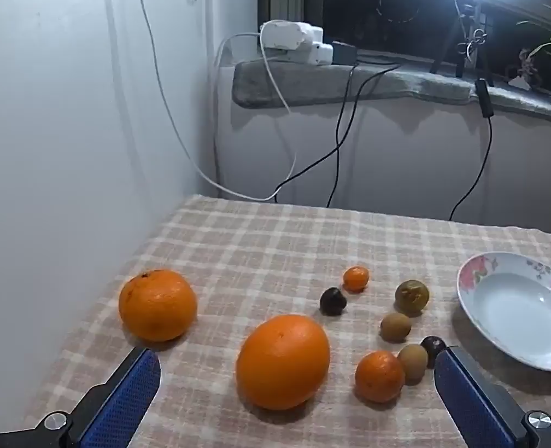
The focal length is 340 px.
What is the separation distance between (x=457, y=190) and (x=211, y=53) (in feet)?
1.747

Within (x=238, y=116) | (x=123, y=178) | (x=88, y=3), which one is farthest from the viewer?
(x=238, y=116)

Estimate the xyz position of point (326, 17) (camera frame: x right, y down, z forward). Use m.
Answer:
(0.186, -0.820, 1.139)

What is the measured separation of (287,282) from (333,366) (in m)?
0.117

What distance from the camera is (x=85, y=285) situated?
31.5 centimetres

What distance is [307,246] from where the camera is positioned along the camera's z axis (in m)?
0.409

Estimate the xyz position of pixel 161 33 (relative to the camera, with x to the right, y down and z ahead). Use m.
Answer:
(-0.162, -0.269, 0.399)

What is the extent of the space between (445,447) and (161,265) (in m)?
0.347

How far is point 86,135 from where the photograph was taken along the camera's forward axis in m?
0.303

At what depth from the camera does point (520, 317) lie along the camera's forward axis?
0.910ft

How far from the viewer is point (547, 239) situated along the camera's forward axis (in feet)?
1.346

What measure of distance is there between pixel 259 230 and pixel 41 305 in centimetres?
28.2

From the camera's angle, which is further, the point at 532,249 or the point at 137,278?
the point at 532,249

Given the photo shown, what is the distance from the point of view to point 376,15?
42.85 inches

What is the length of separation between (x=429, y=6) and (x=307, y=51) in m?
0.897

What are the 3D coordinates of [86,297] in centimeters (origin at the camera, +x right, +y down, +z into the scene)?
(-20.6, 7.5, 31.5)

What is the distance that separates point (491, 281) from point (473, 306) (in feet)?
0.199

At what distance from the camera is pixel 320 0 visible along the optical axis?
1104 millimetres

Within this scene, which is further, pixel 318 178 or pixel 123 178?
pixel 318 178

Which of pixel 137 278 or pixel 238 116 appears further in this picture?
pixel 238 116

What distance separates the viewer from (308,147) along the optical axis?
2.012 ft

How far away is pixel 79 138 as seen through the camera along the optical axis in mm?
293

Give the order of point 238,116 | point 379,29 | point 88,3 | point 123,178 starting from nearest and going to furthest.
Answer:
point 88,3 → point 123,178 → point 238,116 → point 379,29
